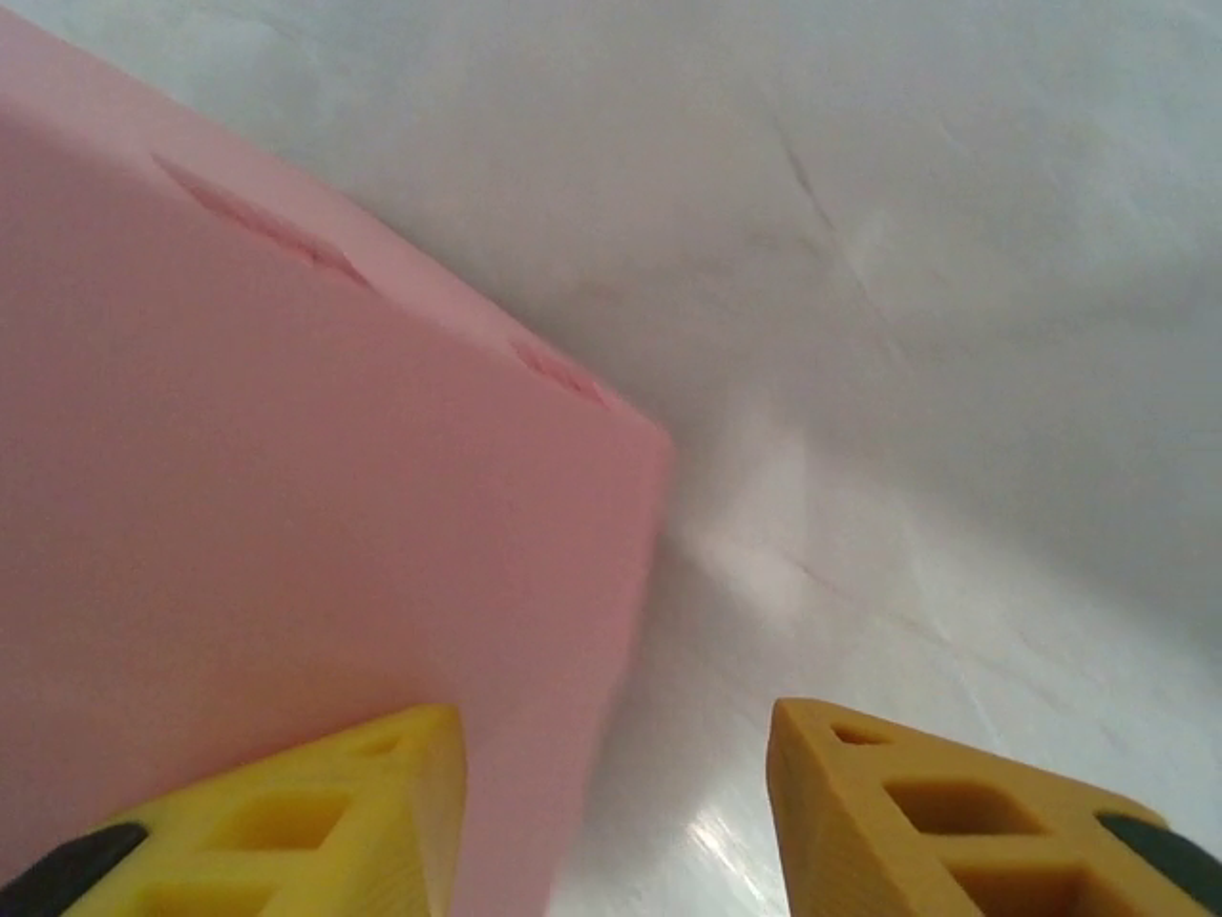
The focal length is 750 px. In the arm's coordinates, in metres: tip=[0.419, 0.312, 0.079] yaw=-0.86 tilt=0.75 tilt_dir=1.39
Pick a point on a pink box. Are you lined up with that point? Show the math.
Pink box: at (316, 497)
Going straight down, the gripper lands at: (775, 666)
Offset right in the image ≈ -0.020 m
Offset up in the image ≈ 0.030 m
Image right, in the arm's axes = (cos(yaw), sin(yaw)) = (cos(-0.86), sin(-0.86)) = (0.652, -0.758)
Image up, in the arm's axes = (-sin(yaw), cos(yaw)) = (0.758, 0.652)
Move = offset right × image right + offset up × image up = -0.020 × (0.652, -0.758) + 0.030 × (0.758, 0.652) = (0.010, 0.035) m
Goal = tip + move = (0.419, 0.312) + (0.010, 0.035) = (0.429, 0.347) m
Distance to move = √(0.010² + 0.035²) = 0.036 m
Lined up (within 0.02 m)? 0.036 ≥ 0.02, so no
